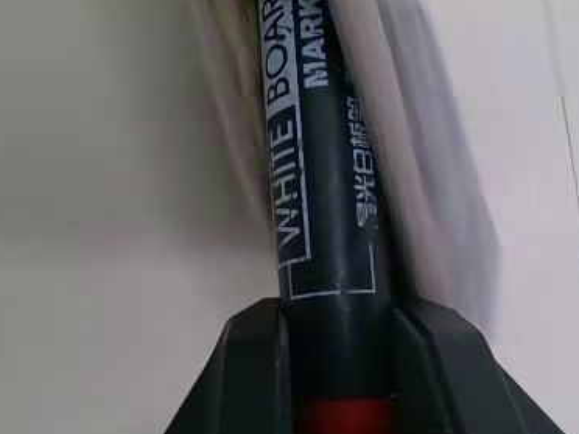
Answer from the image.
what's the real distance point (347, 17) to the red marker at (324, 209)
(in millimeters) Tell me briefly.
The distance is about 28 millimetres.
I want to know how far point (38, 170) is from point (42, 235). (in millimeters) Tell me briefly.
It's about 14 millimetres.
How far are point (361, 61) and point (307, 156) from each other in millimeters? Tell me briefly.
My estimate is 16 millimetres.
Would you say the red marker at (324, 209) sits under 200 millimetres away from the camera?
yes
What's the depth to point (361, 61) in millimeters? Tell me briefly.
Maybe 92 millimetres.
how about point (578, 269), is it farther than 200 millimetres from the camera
yes
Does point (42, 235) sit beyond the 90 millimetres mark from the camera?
yes
